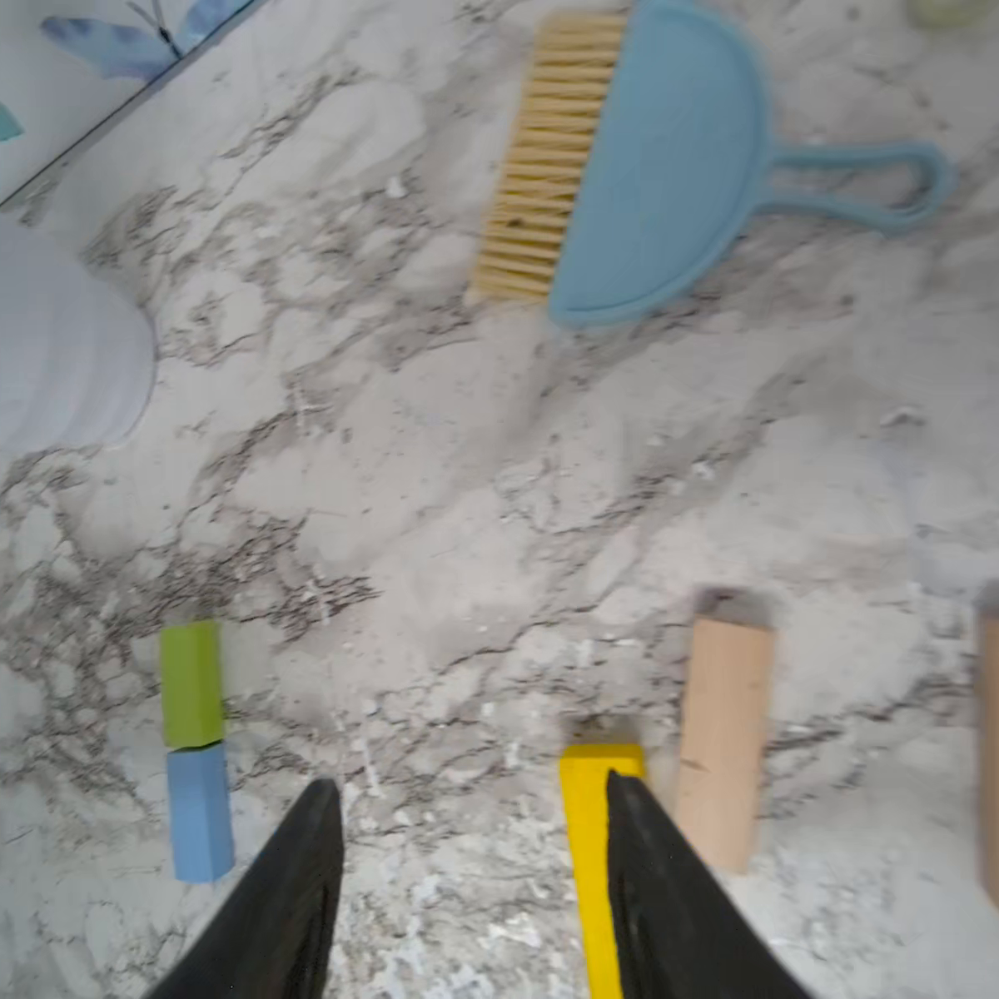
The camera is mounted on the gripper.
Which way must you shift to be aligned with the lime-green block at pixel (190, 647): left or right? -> left
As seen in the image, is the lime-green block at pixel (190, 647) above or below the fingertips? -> above
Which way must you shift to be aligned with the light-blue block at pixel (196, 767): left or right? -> left
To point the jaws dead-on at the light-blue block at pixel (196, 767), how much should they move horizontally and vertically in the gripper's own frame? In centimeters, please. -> left 14 centimeters and down 16 centimeters
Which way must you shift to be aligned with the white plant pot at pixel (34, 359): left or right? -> left
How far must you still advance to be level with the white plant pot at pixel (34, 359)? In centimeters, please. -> 20 centimeters
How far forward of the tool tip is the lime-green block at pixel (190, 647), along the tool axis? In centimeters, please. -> 17 centimeters
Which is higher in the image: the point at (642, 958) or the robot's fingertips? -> the robot's fingertips
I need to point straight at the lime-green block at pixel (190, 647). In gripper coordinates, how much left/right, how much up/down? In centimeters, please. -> left 14 centimeters and down 11 centimeters
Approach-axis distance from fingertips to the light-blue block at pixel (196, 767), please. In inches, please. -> 5 inches
